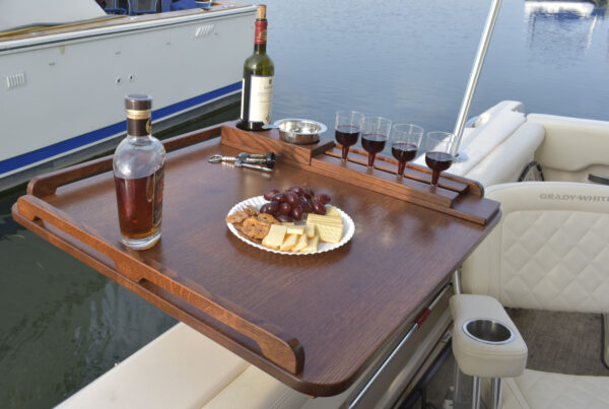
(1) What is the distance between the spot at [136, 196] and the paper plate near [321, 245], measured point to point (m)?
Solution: 0.34 meters
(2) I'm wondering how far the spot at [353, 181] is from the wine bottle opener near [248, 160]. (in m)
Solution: 0.24 meters
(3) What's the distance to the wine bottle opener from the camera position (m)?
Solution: 1.74 meters
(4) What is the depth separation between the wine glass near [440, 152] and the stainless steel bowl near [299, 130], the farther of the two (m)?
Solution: 0.25 meters
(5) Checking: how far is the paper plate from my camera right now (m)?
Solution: 1.41 meters
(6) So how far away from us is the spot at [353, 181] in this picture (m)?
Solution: 1.69 meters
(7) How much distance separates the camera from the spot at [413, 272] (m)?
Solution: 1.36 meters
